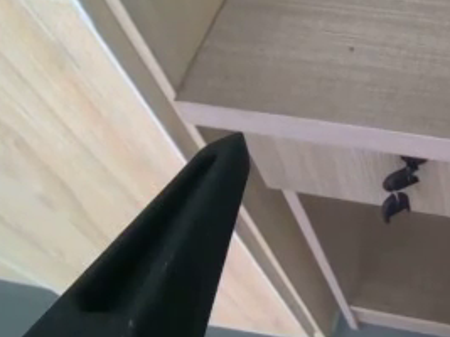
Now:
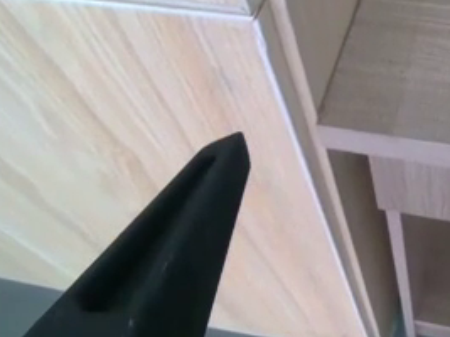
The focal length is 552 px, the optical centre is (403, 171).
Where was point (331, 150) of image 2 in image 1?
[201, 127]
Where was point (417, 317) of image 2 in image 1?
[352, 303]
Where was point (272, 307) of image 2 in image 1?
hidden
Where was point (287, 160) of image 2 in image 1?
[153, 135]
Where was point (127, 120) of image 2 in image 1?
out of view
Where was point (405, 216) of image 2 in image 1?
[301, 196]
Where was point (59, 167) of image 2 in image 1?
out of view
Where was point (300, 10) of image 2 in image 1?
out of view
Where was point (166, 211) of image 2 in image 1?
on the gripper
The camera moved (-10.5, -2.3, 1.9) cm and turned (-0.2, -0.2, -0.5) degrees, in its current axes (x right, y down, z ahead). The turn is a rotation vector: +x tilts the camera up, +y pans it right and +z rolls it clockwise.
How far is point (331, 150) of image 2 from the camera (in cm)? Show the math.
Match in image 1: (201, 127)
Lens distortion: small
Corrected for the turn = (201, 127) rotated by (0.2, 0.2, 0.5) degrees = (204, 123)
Parallax in x = 204 - 331 = -127 px
Pixels from centre = 204 - 403 = -199 px
Depth = (focal length × move right - pixels from centre × move ahead) / parallax = (552 × (-10.5) - (-199) × 1.9) / (-127) = (-5796 - (-378.1)) / (-127) = -5417.9 / (-127) = 42.7 cm
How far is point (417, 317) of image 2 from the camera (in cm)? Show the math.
Match in image 1: (352, 303)
Lens distortion: small
Corrected for the turn = (352, 303) rotated by (0.2, 0.2, 0.5) degrees = (353, 300)
Parallax in x = 353 - 417 = -64 px
Pixels from centre = 353 - 403 = -50 px
Depth = (focal length × move right - pixels from centre × move ahead) / parallax = (552 × (-10.5) - (-50) × 1.9) / (-64) = (-5796 - (-95)) / (-64) = -5701 / (-64) = 89.1 cm
